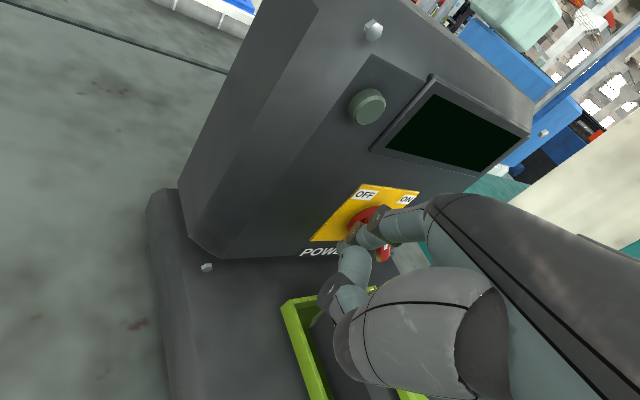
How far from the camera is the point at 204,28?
600mm

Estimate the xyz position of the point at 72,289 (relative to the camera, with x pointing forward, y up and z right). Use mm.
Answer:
(231, -61, -169)

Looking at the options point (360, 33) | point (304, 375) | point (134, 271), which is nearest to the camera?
point (360, 33)

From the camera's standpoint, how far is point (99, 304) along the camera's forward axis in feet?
0.768

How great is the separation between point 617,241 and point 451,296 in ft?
2.991

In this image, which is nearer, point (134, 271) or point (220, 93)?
point (220, 93)

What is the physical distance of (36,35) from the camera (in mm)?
363

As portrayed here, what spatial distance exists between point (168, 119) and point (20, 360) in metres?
0.274

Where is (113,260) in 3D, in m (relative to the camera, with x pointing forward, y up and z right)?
(0.258, -0.046, -0.158)

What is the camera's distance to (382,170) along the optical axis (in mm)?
227

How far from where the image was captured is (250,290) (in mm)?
261

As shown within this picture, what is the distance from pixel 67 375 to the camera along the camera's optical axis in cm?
20.1

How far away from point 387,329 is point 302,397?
17.1 cm

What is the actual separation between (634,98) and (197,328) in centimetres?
3426.3

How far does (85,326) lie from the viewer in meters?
0.221

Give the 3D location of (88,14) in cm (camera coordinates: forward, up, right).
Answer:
(43.7, 24.1, -30.1)

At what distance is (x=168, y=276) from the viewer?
0.240 metres

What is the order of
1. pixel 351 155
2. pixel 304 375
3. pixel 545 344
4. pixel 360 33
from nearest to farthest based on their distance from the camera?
pixel 545 344
pixel 360 33
pixel 351 155
pixel 304 375

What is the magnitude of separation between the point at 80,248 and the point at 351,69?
23.6cm

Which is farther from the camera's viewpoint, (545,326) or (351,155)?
(351,155)

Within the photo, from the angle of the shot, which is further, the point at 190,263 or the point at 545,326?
the point at 190,263

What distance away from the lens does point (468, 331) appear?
7.8 centimetres

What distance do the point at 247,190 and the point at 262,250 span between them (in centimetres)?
6.8
